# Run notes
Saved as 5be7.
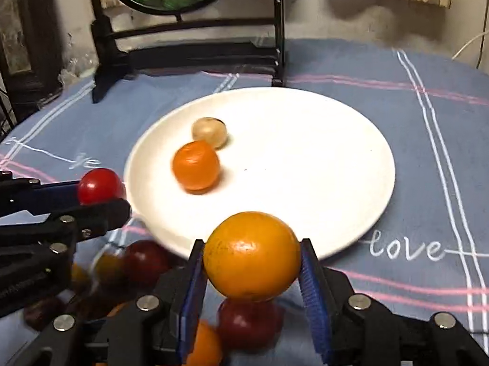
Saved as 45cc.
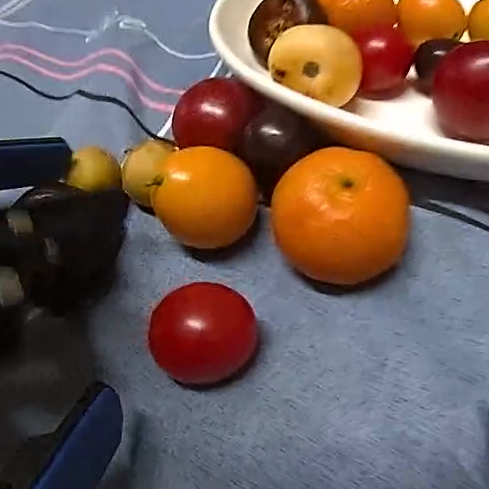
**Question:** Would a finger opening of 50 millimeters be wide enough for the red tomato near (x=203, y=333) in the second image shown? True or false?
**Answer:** True

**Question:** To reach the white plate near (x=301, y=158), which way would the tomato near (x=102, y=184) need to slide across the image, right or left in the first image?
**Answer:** Right

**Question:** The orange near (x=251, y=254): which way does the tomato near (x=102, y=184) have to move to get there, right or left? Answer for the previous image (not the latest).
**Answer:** Right

